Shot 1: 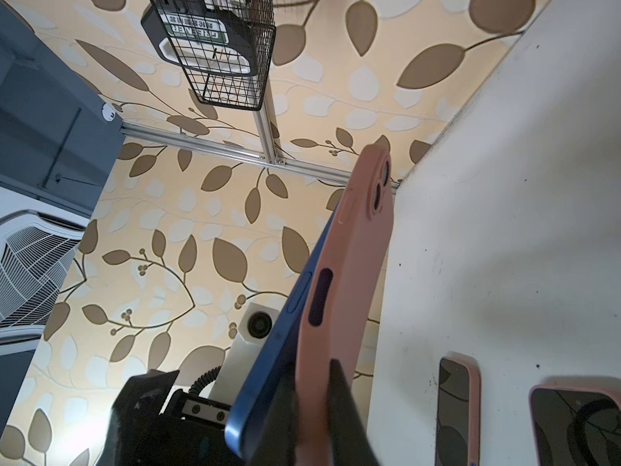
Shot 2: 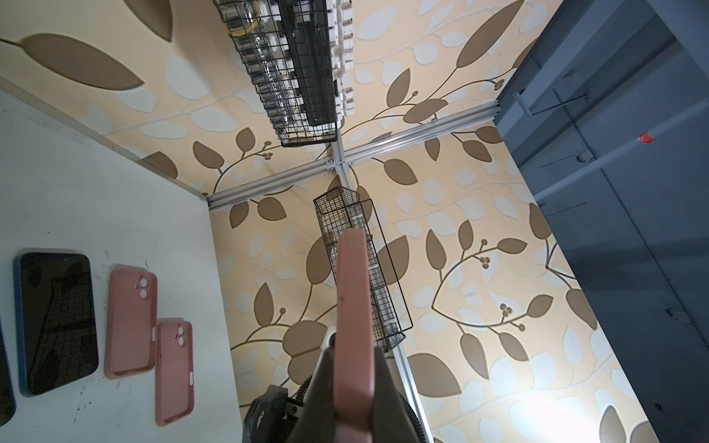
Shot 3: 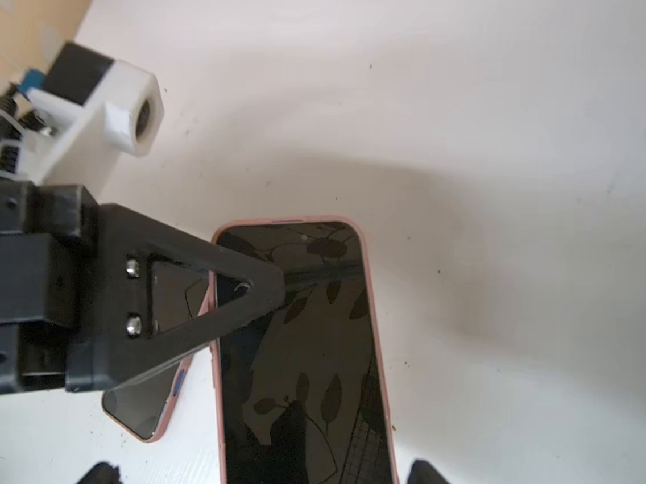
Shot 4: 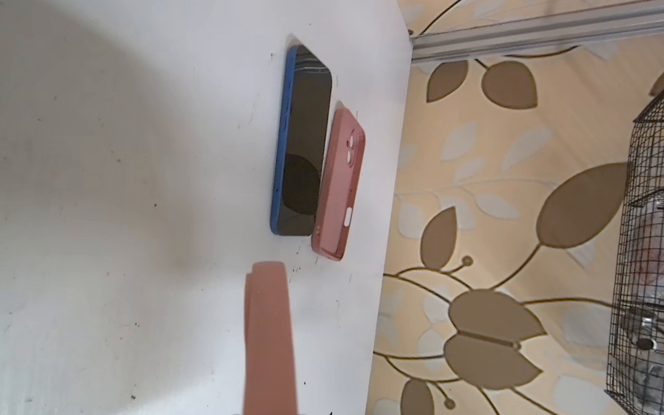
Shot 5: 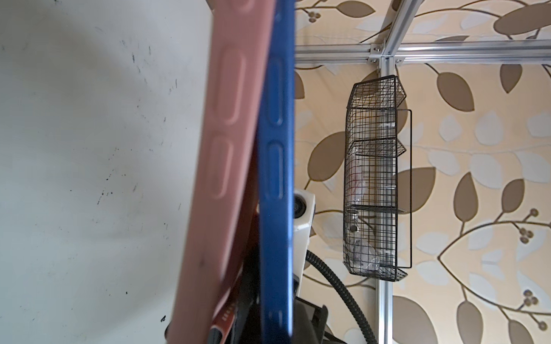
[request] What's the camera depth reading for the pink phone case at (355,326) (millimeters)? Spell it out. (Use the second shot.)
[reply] seventy-three millimetres
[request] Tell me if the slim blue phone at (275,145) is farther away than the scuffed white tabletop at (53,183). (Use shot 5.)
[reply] no
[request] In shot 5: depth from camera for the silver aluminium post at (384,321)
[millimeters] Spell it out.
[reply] five hundred fifty-one millimetres
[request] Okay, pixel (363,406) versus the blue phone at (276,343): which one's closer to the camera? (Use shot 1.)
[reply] the blue phone at (276,343)
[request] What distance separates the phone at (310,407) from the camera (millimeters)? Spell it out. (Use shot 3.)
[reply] one hundred fifty-eight millimetres
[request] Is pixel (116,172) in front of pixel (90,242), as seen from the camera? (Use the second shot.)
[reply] no
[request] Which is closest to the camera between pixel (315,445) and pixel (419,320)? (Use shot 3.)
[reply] pixel (315,445)
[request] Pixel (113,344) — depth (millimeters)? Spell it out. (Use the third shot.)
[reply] one hundred twenty-five millimetres
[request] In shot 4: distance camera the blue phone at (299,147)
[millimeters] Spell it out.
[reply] three hundred thirteen millimetres
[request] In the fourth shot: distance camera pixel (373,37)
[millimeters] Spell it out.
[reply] four hundred ninety-one millimetres
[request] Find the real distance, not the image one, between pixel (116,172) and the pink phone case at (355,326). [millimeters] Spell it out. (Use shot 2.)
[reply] five hundred seventy-nine millimetres
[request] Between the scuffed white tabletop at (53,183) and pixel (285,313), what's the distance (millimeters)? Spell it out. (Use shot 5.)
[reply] two hundred sixty-four millimetres
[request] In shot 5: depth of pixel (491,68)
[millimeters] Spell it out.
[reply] six hundred thirty-five millimetres
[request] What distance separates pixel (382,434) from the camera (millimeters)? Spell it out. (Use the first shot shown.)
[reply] five hundred forty-seven millimetres
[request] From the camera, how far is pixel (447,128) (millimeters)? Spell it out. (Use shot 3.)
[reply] three hundred three millimetres
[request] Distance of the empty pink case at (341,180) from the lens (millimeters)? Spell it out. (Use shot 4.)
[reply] four hundred sixteen millimetres
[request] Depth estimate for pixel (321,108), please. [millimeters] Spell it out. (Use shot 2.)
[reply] three hundred thirty-two millimetres
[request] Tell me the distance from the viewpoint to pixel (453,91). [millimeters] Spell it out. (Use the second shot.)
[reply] six hundred seventy-nine millimetres
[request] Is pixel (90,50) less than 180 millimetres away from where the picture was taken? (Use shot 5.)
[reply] no
